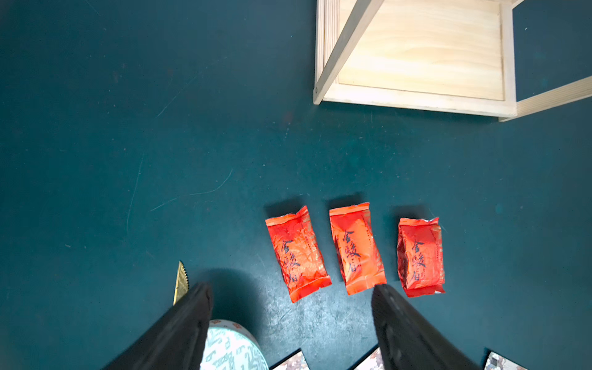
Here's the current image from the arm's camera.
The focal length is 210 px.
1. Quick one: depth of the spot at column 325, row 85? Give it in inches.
9.4 inches
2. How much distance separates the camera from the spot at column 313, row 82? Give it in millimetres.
290 millimetres
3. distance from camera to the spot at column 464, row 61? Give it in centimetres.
29.8 centimetres
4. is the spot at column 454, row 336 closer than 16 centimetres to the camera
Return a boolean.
false
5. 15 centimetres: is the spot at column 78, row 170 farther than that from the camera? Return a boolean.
true
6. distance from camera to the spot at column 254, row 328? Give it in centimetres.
25.9 centimetres
